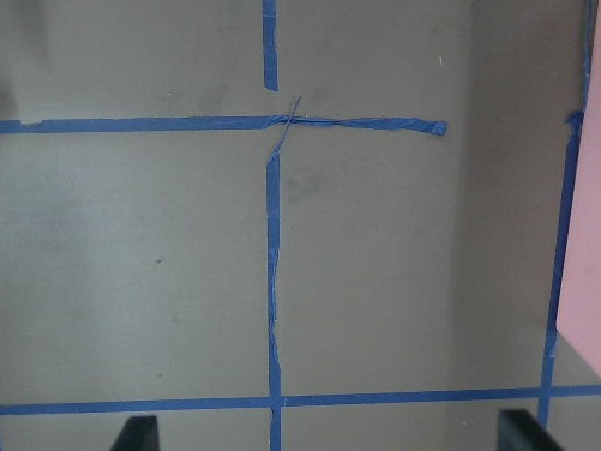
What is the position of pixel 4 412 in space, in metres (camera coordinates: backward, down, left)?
(-0.462, 0.158, 0.251)

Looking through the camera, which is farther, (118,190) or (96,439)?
(96,439)

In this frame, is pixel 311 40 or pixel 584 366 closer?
pixel 311 40

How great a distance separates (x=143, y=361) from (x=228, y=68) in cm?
24.7

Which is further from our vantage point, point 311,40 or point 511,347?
point 511,347

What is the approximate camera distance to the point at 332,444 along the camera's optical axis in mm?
490

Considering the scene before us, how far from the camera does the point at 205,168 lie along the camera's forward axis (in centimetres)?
42.7

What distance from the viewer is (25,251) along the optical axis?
0.432m

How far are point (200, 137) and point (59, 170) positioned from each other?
11.2 cm

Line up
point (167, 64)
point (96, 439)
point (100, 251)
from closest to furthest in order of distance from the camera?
point (167, 64), point (100, 251), point (96, 439)

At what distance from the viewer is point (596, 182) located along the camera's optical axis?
16.42 inches

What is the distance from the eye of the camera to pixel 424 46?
1.370 ft

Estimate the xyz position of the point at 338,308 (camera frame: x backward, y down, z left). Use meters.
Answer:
(-0.461, 0.069, -0.032)

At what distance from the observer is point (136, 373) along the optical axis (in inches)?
18.21

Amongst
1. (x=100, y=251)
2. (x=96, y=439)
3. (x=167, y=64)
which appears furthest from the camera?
(x=96, y=439)

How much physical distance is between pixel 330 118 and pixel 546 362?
0.282m

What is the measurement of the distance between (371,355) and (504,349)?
0.375 feet

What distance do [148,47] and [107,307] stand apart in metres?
0.207

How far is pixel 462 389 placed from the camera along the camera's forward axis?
486mm

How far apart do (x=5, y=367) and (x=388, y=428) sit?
0.329 m

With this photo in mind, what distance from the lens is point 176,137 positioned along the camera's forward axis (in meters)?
0.420

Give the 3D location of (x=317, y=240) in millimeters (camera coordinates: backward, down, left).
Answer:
(-447, 12, -13)

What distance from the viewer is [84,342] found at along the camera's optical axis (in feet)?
1.486
